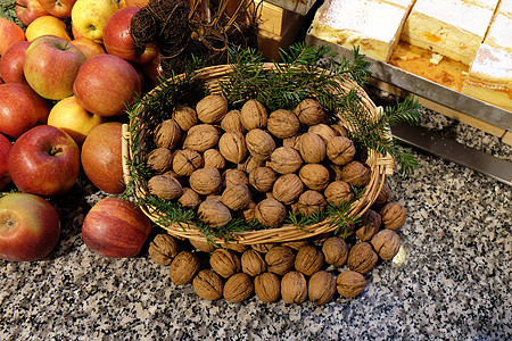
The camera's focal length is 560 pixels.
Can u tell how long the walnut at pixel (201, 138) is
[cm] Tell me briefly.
Roughly 4.1 cm at its longest.
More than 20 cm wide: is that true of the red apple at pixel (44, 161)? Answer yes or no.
No
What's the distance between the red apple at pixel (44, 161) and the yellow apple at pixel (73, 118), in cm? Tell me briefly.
About 7.1 cm, straight-line.
